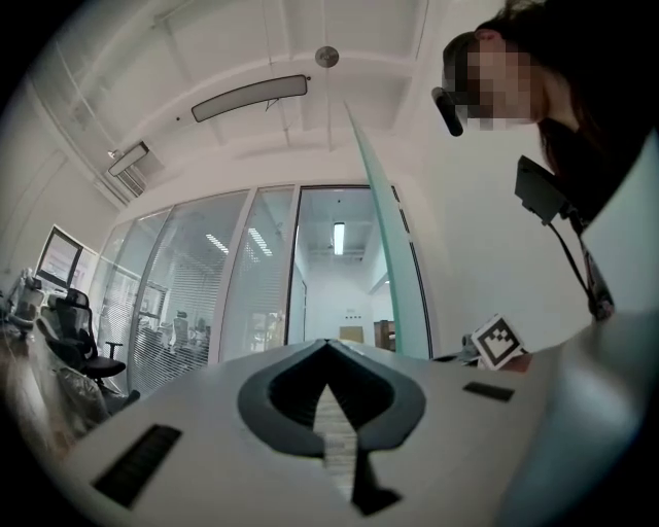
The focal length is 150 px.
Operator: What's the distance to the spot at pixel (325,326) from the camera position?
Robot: 4.29 metres
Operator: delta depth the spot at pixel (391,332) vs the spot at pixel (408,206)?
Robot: 1.83 metres
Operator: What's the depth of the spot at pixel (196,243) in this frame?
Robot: 1.16 metres
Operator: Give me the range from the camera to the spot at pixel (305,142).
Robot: 1.75 metres
